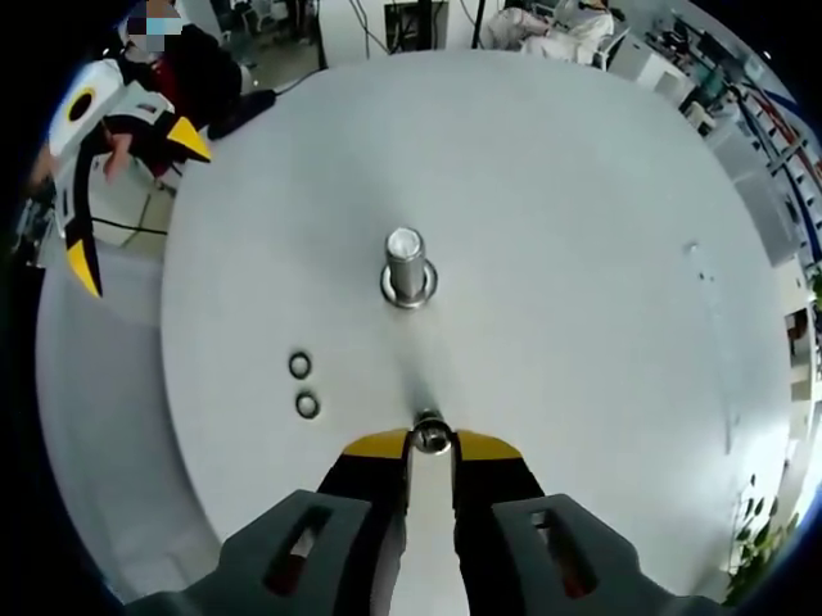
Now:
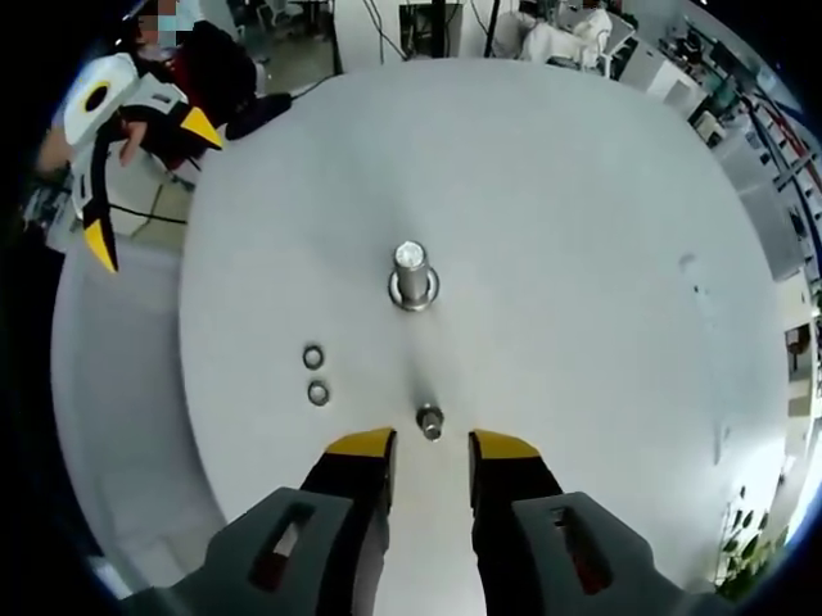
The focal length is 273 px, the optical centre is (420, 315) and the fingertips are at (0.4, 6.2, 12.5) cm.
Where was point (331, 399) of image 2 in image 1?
[321, 411]
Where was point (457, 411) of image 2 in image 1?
[456, 413]
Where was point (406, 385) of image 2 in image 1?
[402, 389]
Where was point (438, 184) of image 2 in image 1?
[430, 174]
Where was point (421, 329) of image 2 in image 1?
[418, 327]
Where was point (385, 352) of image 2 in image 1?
[379, 355]
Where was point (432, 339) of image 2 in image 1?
[429, 338]
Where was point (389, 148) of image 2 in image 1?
[377, 139]
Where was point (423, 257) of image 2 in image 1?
[419, 245]
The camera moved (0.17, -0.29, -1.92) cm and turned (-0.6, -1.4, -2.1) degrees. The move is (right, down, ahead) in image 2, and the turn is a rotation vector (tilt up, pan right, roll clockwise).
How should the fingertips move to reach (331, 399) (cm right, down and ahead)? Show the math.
Match in image 1: (321, 411)
Lens distortion: small
Without the rotation = (321, 411) rotated by (0.6, 1.4, 2.1) degrees = (325, 403)
Parallax in x = 325 - 331 = -6 px, too small to triangulate
Estimated depth ≈ 19.1 cm
Right of the camera ≈ -6.7 cm
Down from the camera ≈ 6.3 cm
Offset = (right, down, depth) - fingertips = (-6.7, 6.3, 19.1) - (0.4, 6.2, 12.5) = (-7.1, 0.1, 6.6) cm
Between the fingers? no
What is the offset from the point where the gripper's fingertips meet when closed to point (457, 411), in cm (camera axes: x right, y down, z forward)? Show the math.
Match in image 1: (456, 413)
Lens distortion: small
Without the rotation = (456, 413) rotated by (0.6, 1.4, 2.1) degrees = (459, 411)
Parallax in x = 459 - 457 = 2 px, too small to triangulate
Estimated depth ≈ 18.9 cm
Right of the camera ≈ 2.7 cm
Down from the camera ≈ 7.0 cm
Offset = (right, down, depth) - fingertips = (2.7, 7.0, 18.9) - (0.4, 6.2, 12.5) = (2.3, 0.8, 6.4) cm
Between the fingers? no
